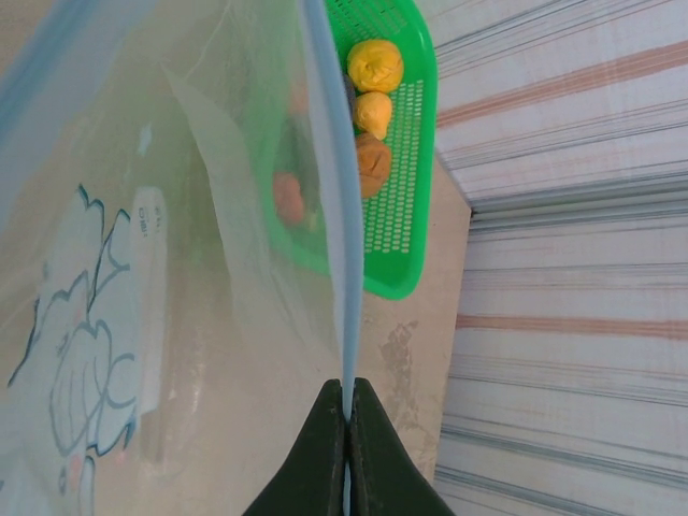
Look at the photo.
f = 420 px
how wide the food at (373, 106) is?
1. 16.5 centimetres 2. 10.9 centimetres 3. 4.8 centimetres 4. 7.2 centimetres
3.
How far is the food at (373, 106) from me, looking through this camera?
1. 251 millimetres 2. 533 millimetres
2.
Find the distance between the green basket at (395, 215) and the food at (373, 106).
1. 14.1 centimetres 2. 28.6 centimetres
1.
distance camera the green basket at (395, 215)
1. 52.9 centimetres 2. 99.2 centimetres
1.
